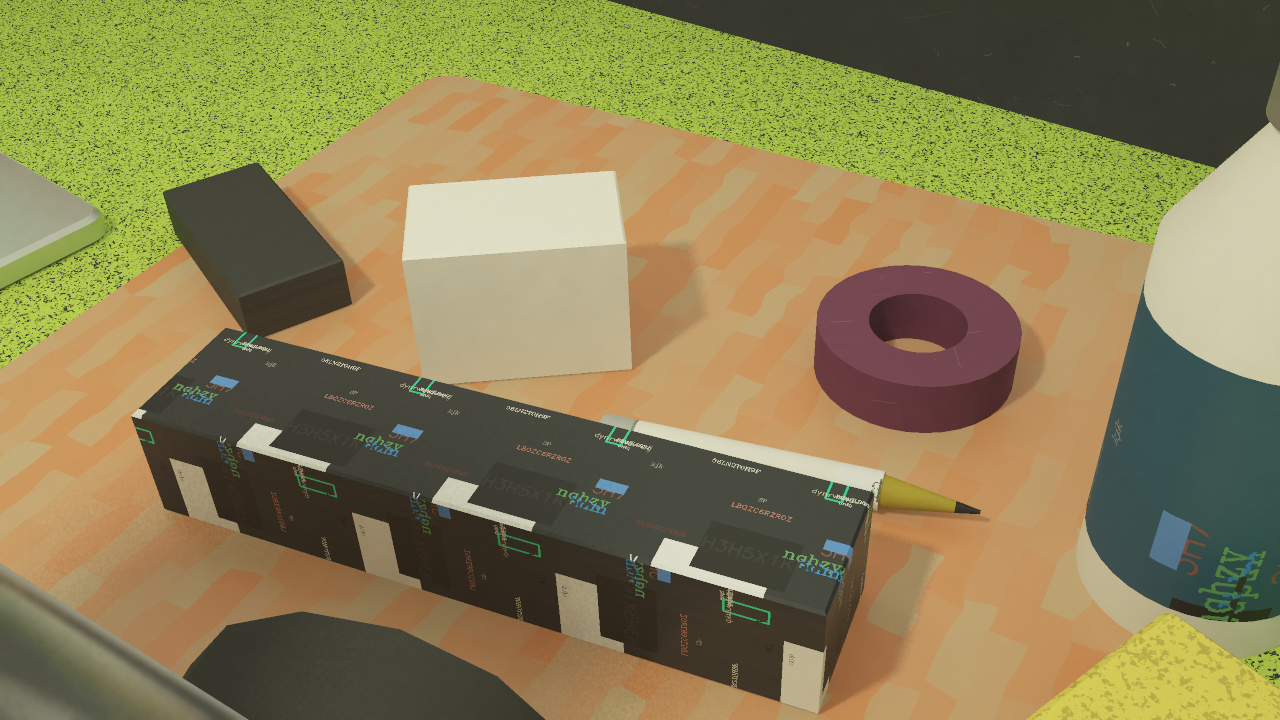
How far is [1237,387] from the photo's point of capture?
0.290 metres

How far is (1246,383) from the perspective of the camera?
0.947 feet

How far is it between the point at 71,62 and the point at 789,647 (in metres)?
0.503

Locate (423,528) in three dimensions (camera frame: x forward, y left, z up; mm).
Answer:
(350, 58, -45)

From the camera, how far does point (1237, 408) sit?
0.293m

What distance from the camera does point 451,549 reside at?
0.350 metres

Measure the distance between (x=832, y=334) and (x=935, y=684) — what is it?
12.7 centimetres

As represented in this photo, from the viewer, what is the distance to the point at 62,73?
63.5 centimetres

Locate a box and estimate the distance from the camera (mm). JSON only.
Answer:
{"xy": [519, 510], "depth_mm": 337}

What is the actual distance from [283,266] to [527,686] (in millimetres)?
194

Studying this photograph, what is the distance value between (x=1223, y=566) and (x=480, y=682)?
0.624 ft

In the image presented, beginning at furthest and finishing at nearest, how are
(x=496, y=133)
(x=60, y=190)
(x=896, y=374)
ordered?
(x=496, y=133)
(x=60, y=190)
(x=896, y=374)

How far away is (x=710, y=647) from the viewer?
332 millimetres

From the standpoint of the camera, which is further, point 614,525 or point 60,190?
point 60,190

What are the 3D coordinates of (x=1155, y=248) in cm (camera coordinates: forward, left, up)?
(30.6, -12.1, 2.6)

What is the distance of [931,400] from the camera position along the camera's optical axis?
1.328 feet

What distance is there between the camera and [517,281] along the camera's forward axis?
1.362ft

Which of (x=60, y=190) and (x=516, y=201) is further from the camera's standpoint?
(x=60, y=190)
